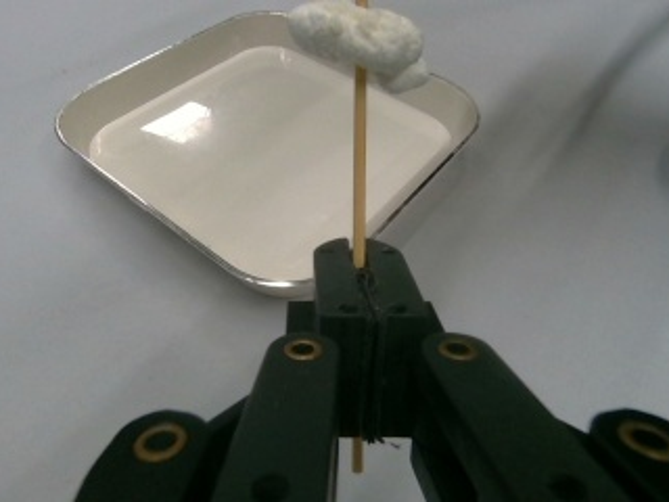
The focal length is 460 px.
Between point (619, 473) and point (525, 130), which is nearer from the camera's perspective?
point (619, 473)

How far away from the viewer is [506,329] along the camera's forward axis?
16.3cm

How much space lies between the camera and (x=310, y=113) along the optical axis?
22.8 cm

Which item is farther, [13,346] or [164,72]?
[164,72]

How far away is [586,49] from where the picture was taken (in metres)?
0.294

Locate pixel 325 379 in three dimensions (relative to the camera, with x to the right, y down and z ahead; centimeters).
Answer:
(-0.1, 1.8, 6.5)

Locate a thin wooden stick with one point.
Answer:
[360,157]

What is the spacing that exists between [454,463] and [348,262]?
0.046 metres

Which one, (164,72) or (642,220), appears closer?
(642,220)

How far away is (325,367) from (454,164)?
0.169 m

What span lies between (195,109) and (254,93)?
3.2cm

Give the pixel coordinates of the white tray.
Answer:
(178, 224)

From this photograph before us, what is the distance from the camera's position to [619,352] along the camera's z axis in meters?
0.161

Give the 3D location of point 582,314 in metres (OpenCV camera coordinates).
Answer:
(0.089, 0.023, 0.169)

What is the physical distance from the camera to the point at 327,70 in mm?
254

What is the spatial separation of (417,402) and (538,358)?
0.099 metres

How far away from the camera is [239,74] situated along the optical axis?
244mm

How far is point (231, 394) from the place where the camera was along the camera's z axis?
14.0 centimetres

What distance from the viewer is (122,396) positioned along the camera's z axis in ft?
0.445
